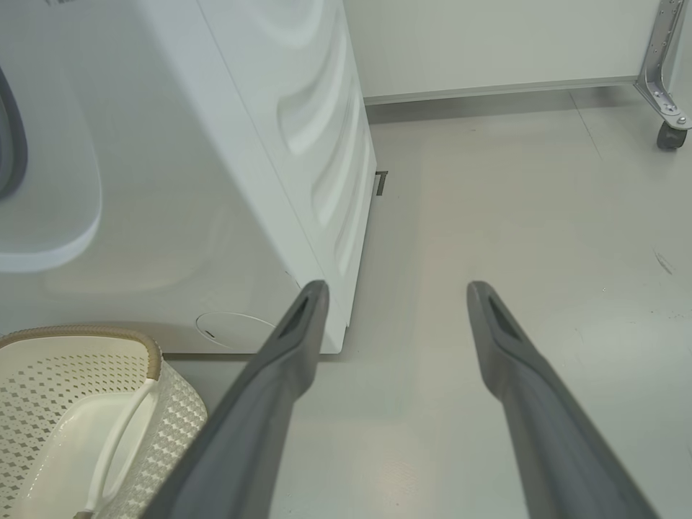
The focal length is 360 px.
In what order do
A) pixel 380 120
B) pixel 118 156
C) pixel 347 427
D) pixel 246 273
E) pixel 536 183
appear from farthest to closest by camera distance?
pixel 380 120 > pixel 536 183 > pixel 347 427 > pixel 246 273 > pixel 118 156

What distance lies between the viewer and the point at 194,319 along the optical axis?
16.79 inches

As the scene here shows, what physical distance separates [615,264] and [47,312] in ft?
2.509

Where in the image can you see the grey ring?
[2, 143]

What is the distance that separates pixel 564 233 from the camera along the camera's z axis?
1.782 ft

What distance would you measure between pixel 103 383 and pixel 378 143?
71.4 centimetres

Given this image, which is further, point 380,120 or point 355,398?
point 380,120

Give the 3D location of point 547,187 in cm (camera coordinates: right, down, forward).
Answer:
(36.6, -13.4, 62.6)

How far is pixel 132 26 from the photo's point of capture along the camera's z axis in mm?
197

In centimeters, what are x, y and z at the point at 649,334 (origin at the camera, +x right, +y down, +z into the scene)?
(38.0, 9.2, 40.0)

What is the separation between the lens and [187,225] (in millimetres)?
303

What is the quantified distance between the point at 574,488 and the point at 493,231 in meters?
0.584

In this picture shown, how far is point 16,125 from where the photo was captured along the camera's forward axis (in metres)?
0.277

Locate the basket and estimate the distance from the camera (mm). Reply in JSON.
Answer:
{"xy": [67, 334], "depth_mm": 431}

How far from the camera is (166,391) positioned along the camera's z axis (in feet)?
1.212

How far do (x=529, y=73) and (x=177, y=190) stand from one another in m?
0.760

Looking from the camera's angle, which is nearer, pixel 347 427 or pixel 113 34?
pixel 113 34

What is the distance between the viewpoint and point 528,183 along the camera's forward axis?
647 millimetres

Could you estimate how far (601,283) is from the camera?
0.465 m
